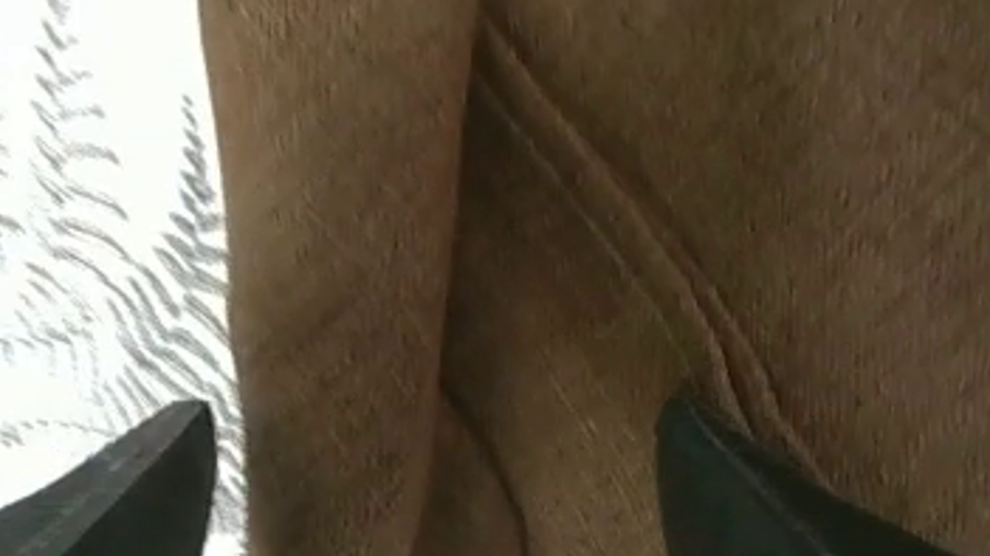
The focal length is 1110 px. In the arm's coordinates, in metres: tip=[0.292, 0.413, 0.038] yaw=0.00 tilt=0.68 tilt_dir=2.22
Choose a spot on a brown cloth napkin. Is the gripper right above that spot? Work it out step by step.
Brown cloth napkin: at (841, 57)
Where the gripper would land: (433, 426)
Gap right in the image ≈ 0.045 m
Gap up in the image ≈ 0.049 m
Image right, in the arm's axes = (cos(yaw), sin(yaw)) = (cos(0.00), sin(0.00)) = (1.000, 0.000)
Image up, in the arm's axes = (-sin(yaw), cos(yaw)) = (0.000, 1.000)
Move = gap right · image right + gap up · image up = 0.045 · (1.000, 0.000) + 0.049 · (0.000, 1.000) = (0.045, 0.049) m
Goal = tip + move = (0.292, 0.413) + (0.045, 0.049) = (0.337, 0.462) m
Length of the move = √(0.045² + 0.049²) = 0.067 m
Lined up (within 0.02 m)? 0.067 ≥ 0.02, so no
